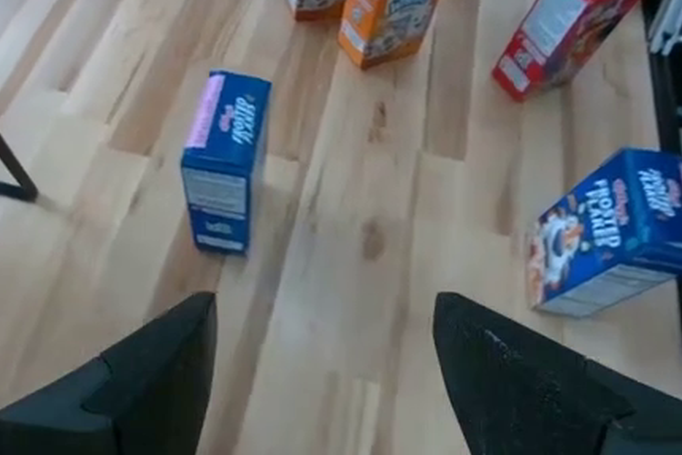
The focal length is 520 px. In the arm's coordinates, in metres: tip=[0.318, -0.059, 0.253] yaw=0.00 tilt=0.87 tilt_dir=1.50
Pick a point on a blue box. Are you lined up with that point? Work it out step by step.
Blue box: pixel (619, 237)
Spot straight below the gripper: (270, 454)
Error right in the picture ≈ 0.206 m
Error up in the picture ≈ 0.112 m
Picture right, in the arm's axes = (cos(yaw), sin(yaw)) = (cos(0.00), sin(0.00)) = (1.000, 0.000)
Picture up, in the arm's axes = (-sin(yaw), cos(yaw)) = (0.000, 1.000)
Move = error right × picture right + error up × picture up = 0.206 × (1.000, 0.000) + 0.112 × (0.000, 1.000) = (0.206, 0.112) m
New position = tip + move = (0.318, -0.059) + (0.206, 0.112) = (0.524, 0.053) m
Length of the move = √(0.206² + 0.112²) = 0.234 m
Lined up (within 0.02 m)? 0.234 ≥ 0.02, so no
